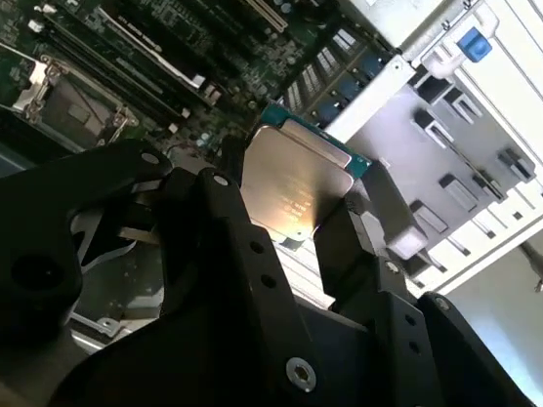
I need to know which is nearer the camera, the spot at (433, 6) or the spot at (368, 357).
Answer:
The spot at (368, 357)
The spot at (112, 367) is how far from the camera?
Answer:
Roughly 60mm
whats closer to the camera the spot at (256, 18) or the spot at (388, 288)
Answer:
The spot at (388, 288)
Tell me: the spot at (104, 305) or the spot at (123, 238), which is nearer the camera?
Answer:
The spot at (123, 238)
